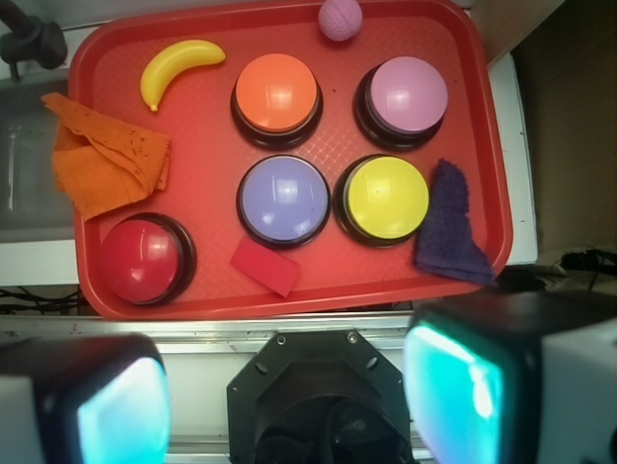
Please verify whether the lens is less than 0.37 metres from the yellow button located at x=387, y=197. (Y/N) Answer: Y.
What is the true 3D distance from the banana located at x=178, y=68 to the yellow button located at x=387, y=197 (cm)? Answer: Approx. 22.5 centimetres.
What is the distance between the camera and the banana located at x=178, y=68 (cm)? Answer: Approx. 29.4 centimetres.
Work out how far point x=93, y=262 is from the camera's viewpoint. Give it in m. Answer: Approx. 0.280 metres.
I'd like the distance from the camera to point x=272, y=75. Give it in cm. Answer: Approx. 27.7 centimetres.
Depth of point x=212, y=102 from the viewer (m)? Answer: Approx. 0.306 metres.
